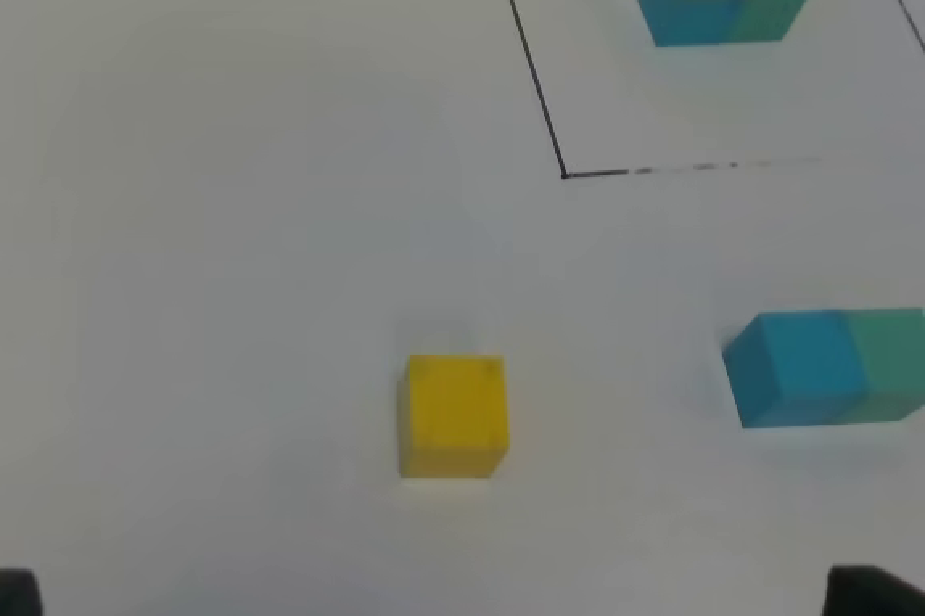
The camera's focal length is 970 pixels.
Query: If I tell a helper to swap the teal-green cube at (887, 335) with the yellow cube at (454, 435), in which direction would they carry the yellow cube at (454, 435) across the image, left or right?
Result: Right.
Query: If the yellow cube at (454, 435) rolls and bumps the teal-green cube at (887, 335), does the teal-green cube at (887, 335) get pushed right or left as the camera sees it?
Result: Right.
